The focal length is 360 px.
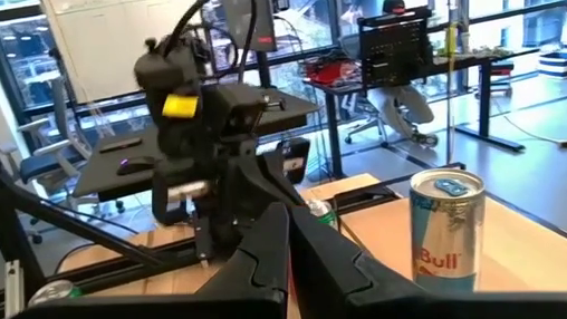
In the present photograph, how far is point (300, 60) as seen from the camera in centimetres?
354.0

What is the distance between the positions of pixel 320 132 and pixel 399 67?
1071 millimetres

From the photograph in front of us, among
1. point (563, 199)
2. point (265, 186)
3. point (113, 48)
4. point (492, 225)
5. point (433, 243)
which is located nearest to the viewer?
point (433, 243)

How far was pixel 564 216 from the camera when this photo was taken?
80.64 inches

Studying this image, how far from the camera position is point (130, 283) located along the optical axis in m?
0.674

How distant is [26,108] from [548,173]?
4.219m

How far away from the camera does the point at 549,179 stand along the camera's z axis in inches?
95.90

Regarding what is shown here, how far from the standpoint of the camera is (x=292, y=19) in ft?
11.285

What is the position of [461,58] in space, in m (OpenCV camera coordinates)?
(1.221, -0.697, 2.551)

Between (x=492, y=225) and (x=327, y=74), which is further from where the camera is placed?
(x=327, y=74)

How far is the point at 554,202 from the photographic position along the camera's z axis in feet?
7.197

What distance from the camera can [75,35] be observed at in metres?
2.790

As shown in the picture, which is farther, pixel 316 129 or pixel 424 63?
pixel 316 129

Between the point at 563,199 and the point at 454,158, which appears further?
the point at 454,158

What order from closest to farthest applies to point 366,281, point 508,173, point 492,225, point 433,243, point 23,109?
point 366,281
point 433,243
point 492,225
point 508,173
point 23,109

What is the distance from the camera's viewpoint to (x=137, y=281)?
67.8 cm

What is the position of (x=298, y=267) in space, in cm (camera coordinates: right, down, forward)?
(0.3, 2.6, 8.8)

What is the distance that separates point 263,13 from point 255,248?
109.0 centimetres

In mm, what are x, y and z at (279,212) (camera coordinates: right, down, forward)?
(-1, 14, 96)

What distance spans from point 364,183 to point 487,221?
45.6 centimetres

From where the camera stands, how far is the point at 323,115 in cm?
314.6

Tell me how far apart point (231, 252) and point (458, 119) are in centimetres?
343.2

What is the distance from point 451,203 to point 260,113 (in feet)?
0.596
